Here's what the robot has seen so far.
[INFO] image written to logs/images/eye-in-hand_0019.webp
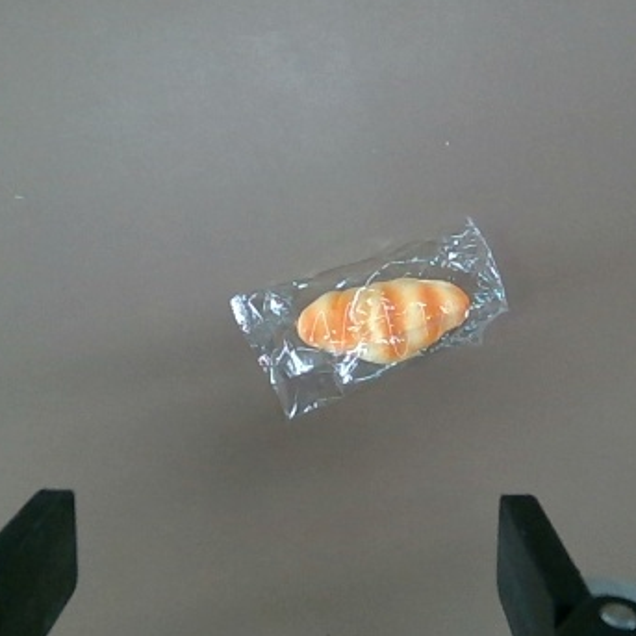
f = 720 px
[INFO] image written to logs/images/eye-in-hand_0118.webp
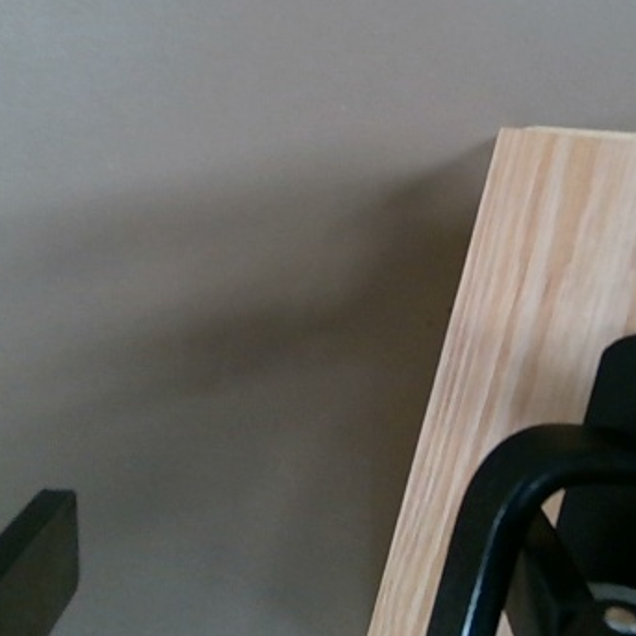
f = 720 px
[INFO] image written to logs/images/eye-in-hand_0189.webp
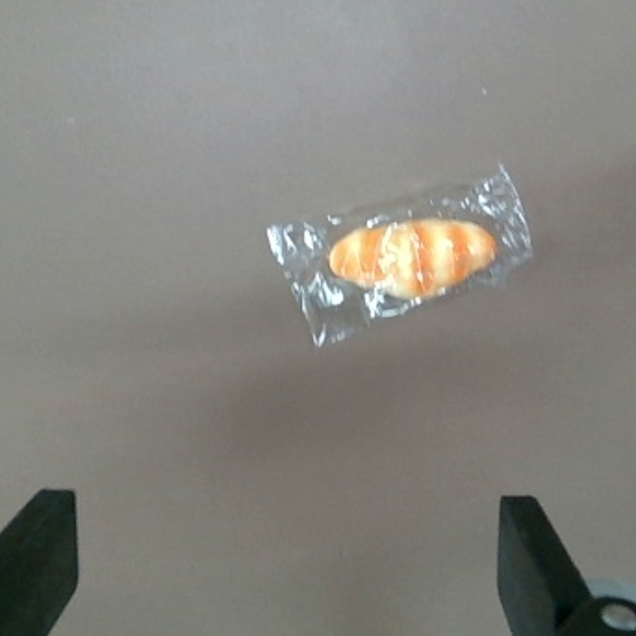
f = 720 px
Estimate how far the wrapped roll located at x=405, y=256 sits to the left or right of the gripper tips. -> 2.8 inches right.
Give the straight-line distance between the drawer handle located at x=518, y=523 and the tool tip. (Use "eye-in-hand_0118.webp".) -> ~2.2 inches.
